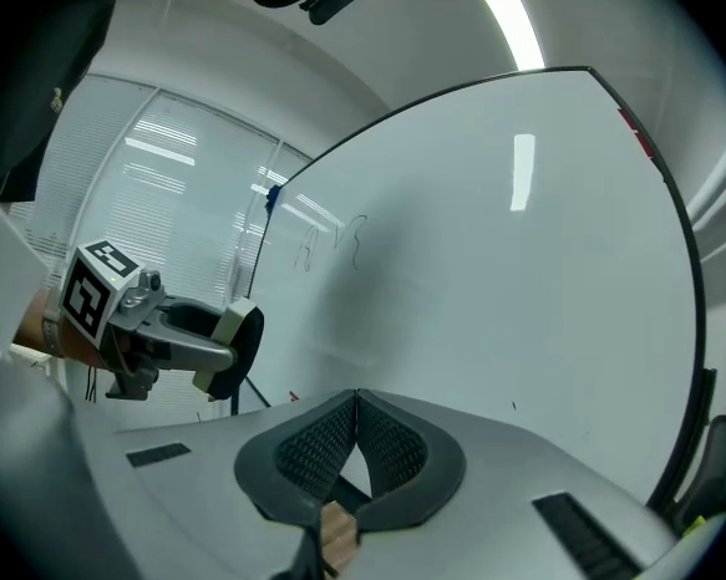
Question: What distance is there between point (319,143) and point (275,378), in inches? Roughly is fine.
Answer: 67

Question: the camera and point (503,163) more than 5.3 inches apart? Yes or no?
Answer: yes

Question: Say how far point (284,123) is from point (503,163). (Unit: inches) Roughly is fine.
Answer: 64

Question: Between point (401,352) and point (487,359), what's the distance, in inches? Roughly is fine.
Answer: 5

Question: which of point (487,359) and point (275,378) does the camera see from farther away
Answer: point (275,378)

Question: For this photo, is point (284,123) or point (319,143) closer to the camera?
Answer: point (284,123)

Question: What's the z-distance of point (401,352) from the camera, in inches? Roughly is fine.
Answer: 11

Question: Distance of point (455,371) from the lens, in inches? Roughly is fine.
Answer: 9

